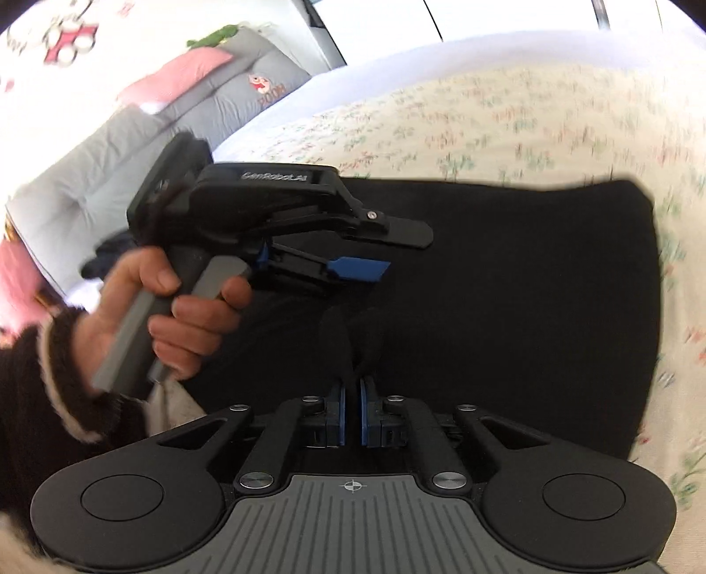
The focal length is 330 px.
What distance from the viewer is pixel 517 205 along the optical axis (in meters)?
0.21

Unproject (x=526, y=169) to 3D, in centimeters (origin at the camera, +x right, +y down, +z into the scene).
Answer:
(14.4, -11.7, 23.6)

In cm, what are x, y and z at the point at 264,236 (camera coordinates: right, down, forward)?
(-5.1, -3.9, 17.5)

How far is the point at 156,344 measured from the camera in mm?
157

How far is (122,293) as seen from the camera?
0.16m

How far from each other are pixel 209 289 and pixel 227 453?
4.85 inches

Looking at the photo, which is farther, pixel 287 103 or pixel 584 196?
pixel 287 103

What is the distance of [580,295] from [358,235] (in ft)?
0.40

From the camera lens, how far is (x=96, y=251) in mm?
493

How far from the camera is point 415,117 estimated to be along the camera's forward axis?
16.69 inches

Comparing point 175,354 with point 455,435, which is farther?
point 175,354

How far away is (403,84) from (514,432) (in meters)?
0.76

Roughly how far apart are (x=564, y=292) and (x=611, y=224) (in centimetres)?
7.0

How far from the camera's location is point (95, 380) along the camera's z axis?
145mm

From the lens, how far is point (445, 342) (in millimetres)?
169

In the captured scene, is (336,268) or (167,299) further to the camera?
(336,268)

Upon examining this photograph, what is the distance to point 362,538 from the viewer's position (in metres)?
0.04
